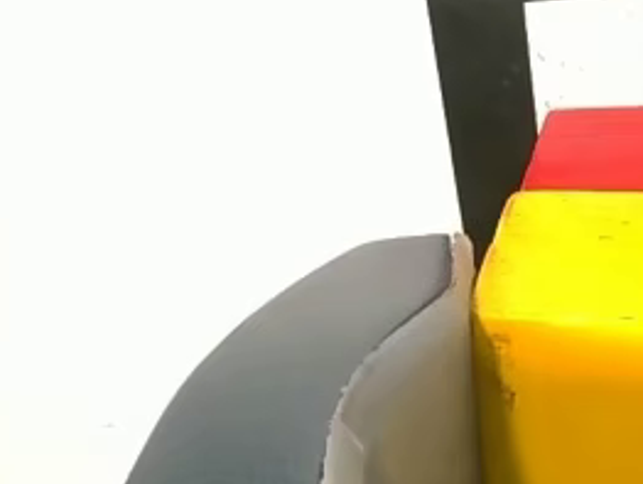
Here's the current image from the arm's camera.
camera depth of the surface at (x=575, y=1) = 0.17 m
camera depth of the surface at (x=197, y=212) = 0.22 m
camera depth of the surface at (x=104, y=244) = 0.23 m
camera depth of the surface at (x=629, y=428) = 0.11 m
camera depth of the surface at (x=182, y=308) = 0.23 m
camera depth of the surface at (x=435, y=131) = 0.19 m
